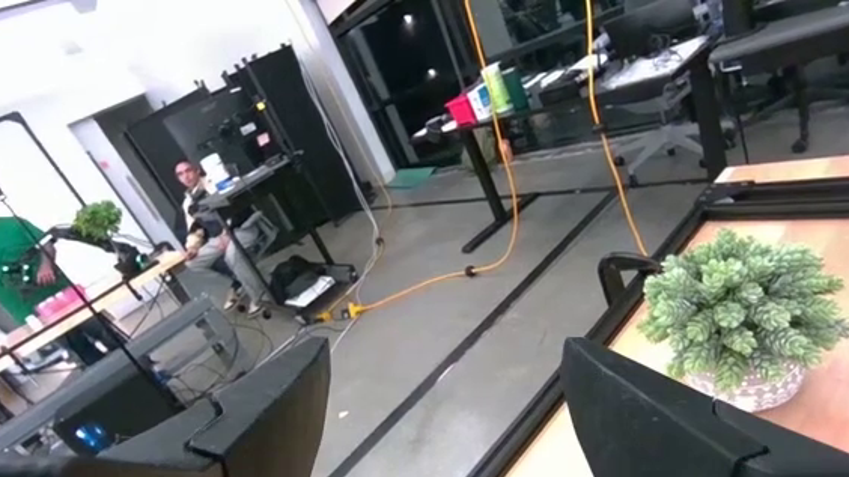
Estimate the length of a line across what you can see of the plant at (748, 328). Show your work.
True span ≈ 12.7 cm
Edge pixels: (717, 238), (767, 379)
Apparent span = √((767 - 717)² + (379 - 238)²) = 150 px
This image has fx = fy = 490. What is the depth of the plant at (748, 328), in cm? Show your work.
Distance = focal length × true span / apparent span = 490 × 12.7 / 150 = 41.5 cm
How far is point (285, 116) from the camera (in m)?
4.43
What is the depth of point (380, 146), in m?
5.62
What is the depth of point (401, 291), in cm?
337.3
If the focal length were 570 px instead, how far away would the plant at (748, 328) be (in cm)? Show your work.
Distance = focal length × true span / apparent span = 570 × 12.7 / 150 = 48.3 cm
